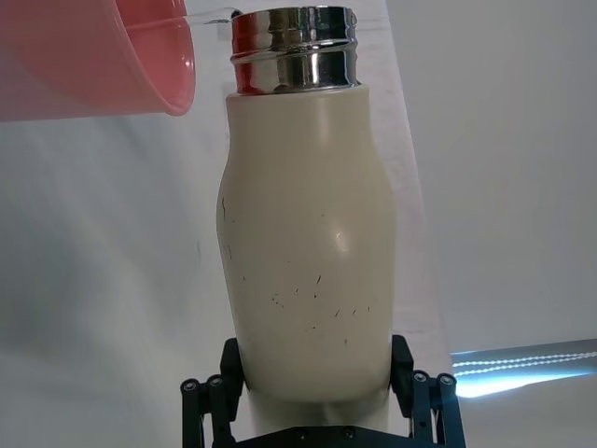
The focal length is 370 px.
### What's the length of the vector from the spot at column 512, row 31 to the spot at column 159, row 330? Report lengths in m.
roughly 0.804 m

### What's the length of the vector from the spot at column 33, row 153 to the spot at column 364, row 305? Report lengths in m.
roughly 0.163 m

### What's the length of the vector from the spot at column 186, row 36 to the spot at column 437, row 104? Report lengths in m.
roughly 0.663 m

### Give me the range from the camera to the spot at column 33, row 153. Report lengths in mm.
roughly 168 mm

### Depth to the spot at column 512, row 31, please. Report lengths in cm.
roughly 69.6 cm

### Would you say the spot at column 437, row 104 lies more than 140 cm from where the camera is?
nope

